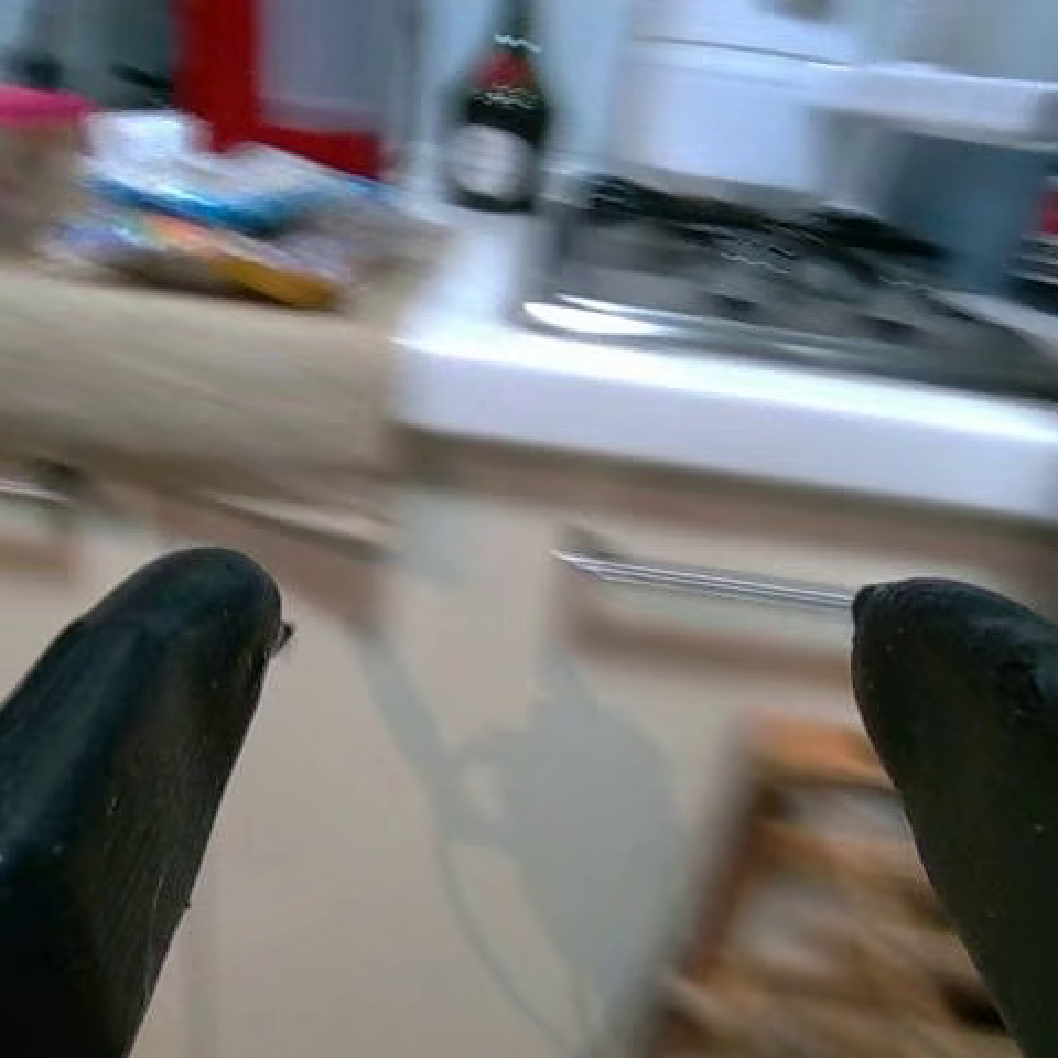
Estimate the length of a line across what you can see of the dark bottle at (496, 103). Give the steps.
True size ≈ 8.7 cm
Edge pixels: (455, 96), (550, 112)
Apparent size = sqrt((550 - 455)^2 + (112 - 96)^2) = 96 px
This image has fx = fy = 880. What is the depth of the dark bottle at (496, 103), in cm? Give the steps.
Distance = focal length * true size / apparent size = 880 * 8.7 / 96 = 79.7 cm
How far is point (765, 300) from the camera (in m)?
0.437
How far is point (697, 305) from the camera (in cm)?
42.1
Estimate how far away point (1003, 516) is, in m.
0.379
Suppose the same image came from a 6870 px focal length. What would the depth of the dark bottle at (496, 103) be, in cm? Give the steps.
Distance = focal length * true size / apparent size = 6870 * 8.7 / 96 = 622.6 cm
